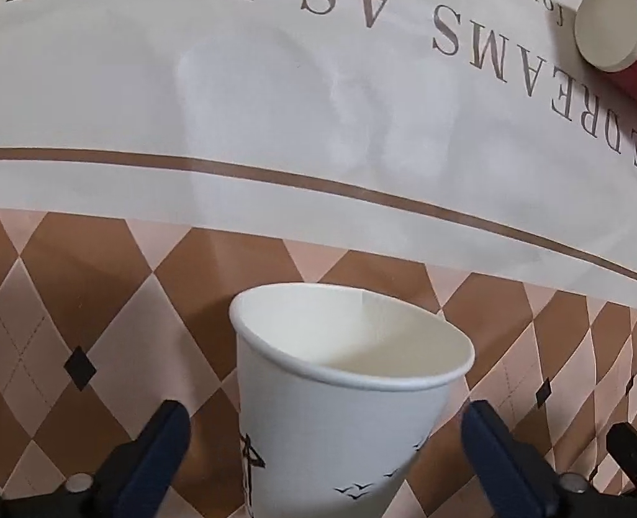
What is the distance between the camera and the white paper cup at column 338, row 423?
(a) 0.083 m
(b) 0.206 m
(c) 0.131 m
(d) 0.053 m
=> a
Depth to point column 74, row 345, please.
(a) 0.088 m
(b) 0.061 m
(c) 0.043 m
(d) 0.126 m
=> d
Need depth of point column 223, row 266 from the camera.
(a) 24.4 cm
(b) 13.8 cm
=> b
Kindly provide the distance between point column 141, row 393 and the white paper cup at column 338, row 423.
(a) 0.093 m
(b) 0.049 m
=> a
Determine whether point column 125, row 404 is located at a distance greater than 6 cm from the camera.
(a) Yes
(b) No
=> a
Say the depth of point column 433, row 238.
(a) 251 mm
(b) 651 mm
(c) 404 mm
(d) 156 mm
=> d
